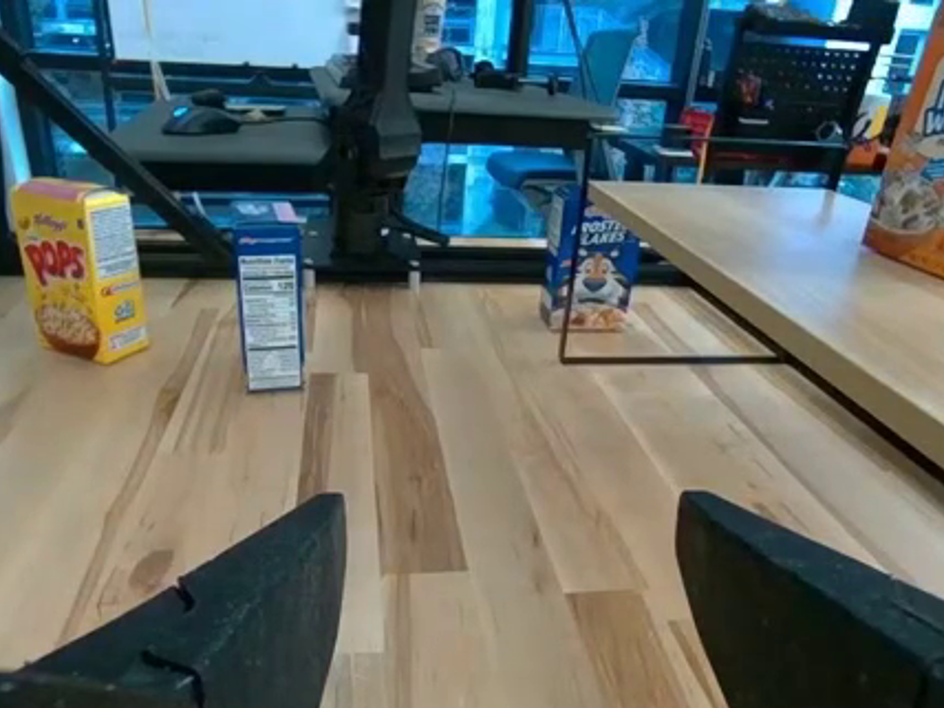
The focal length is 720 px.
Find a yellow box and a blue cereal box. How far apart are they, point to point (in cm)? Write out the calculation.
Yellow box: pixel (73, 212), depth ≈ 48.7 cm
Blue cereal box: pixel (598, 243), depth ≈ 61.7 cm
Offset across the image ≈ 38.7 cm
Depth offset = 61.7 - 48.7 = 13.0 cm
Distance = √(offset across the image² + depth offset²) = √(38.7² + 13.0²) = 40.8 cm
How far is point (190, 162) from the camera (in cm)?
101.8
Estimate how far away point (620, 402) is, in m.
0.53
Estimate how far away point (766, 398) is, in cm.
55.8
